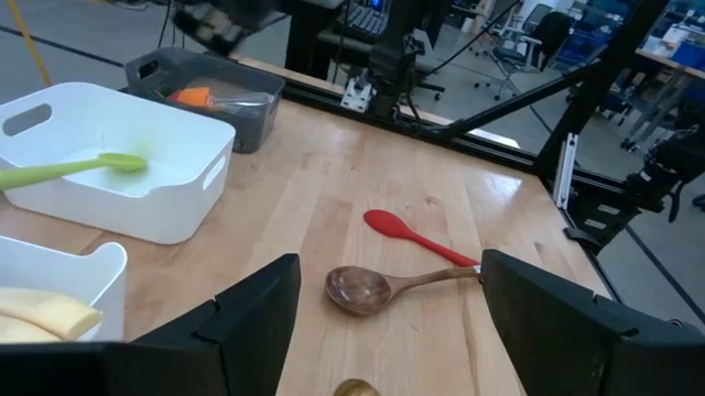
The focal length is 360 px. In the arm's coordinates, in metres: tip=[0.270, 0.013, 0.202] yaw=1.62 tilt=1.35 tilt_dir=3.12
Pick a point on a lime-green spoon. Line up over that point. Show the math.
Lime-green spoon: pixel (72, 168)
Spot straight below the gripper: below the picture
Error right in the picture ≈ -0.236 m
Error up in the picture ≈ 0.202 m
Picture right, in the arm's axes = (cos(yaw), sin(yaw)) = (cos(1.62), sin(1.62)) = (-0.049, 0.999)
Picture up, in the arm's axes = (-sin(yaw), cos(yaw)) = (-0.999, -0.049)
Move = error right * picture right + error up * picture up = -0.236 * (-0.049, 0.999) + 0.202 * (-0.999, -0.049) = (-0.190, -0.246) m
Target = tip + move = (0.270, 0.013) + (-0.190, -0.246) = (0.080, -0.233) m
Length of the move = sqrt((-0.190)^2 + (-0.246)^2) = 0.311 m
Lined up already (within 0.02 m)? 0.311 >= 0.02, so no
